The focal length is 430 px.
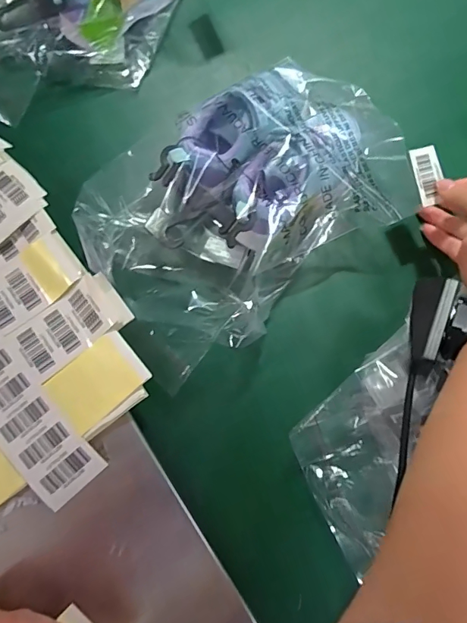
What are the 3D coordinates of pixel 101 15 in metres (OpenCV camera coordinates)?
(-0.129, -0.289, 0.423)

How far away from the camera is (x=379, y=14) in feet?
1.615

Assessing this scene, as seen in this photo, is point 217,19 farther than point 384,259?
Yes

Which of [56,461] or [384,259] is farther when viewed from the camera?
[384,259]

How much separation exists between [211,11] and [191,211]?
276mm

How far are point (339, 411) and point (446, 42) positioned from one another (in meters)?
0.429

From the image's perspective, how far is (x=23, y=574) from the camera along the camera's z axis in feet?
1.131

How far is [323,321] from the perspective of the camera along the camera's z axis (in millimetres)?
405

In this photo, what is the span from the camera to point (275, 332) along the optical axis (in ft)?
1.313

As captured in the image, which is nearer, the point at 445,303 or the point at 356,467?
the point at 445,303

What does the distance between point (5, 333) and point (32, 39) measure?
0.946 ft

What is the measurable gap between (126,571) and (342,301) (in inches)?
11.72

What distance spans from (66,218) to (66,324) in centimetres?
9.1

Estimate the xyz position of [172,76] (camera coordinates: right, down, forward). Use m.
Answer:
(-0.066, -0.253, 0.468)

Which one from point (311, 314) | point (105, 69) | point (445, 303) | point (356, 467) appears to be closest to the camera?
point (445, 303)

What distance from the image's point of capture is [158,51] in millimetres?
469

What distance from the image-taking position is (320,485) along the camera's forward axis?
1.166ft

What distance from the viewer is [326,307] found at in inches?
16.05

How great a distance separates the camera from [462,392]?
0.264 m

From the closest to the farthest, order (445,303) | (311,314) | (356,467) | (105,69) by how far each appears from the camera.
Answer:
(445,303) < (356,467) < (311,314) < (105,69)

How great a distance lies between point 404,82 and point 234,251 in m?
0.277

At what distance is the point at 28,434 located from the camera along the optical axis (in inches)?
13.03

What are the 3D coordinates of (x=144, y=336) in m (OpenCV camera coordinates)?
(-0.076, 0.022, 0.368)
